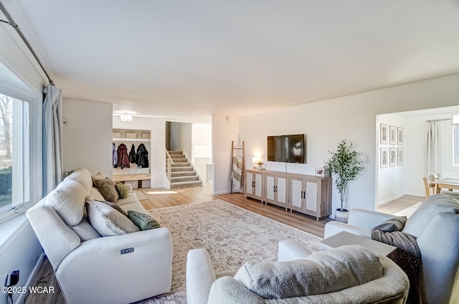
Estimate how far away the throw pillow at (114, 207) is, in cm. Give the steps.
Edges: (99, 201), (128, 217)
Physical span ≈ 35.3 cm
Apparent span = √((128 - 99)² + (217 - 201)²) = 33 px
Focal length ≈ 210 px
Depth = focal length × physical span / apparent span = 210 × 35.3 / 33 = 224.6 cm
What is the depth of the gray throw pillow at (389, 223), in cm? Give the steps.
Edges: (372, 228), (404, 225)
Physical span ≈ 29.0 cm
Apparent span = √((404 - 372)² + (228 - 225)²) = 32 px
Depth = focal length × physical span / apparent span = 210 × 29.0 / 32 = 190.3 cm
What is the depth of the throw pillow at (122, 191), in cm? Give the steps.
Edges: (119, 182), (124, 198)
Physical span ≈ 32.4 cm
Apparent span = √((124 - 119)² + (198 - 182)²) = 17 px
Depth = focal length × physical span / apparent span = 210 × 32.4 / 17 = 400.2 cm
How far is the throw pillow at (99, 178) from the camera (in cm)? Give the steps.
Edges: (103, 174), (93, 185)
Physical span ≈ 28.6 cm
Apparent span = √((103 - 93)² + (185 - 174)²) = 15 px
Depth = focal length × physical span / apparent span = 210 × 28.6 / 15 = 400.4 cm
